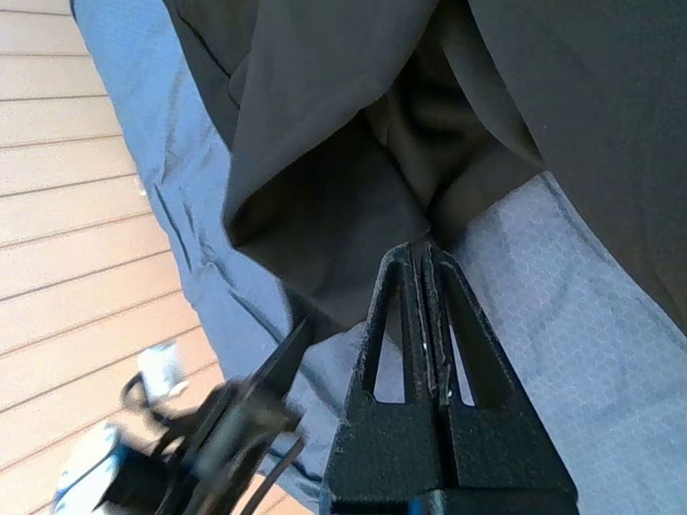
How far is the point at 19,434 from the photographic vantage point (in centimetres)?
92.8

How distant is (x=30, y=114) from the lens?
3.560 ft

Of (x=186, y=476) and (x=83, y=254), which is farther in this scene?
(x=83, y=254)

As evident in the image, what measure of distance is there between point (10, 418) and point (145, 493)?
787mm

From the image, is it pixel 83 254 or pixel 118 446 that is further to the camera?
pixel 83 254

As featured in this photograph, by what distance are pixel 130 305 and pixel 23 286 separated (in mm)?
212

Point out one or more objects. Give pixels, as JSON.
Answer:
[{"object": "black fabric", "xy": [320, 214]}]

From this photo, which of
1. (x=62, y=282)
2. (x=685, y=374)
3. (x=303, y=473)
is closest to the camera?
(x=685, y=374)

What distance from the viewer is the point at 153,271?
119.1 centimetres

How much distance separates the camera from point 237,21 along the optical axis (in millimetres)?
386

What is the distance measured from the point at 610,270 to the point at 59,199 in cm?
114.8

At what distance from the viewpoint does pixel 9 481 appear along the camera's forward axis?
2.954 ft

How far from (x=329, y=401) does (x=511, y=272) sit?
26.5cm

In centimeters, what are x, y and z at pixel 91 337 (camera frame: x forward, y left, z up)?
(105.5, 54.9, -17.6)

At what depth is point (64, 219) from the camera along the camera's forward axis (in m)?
1.082

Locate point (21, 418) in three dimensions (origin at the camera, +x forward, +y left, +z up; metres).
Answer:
(0.937, 0.619, -0.311)

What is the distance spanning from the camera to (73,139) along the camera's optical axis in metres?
1.136

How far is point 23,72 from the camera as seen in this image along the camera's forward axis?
1.095m
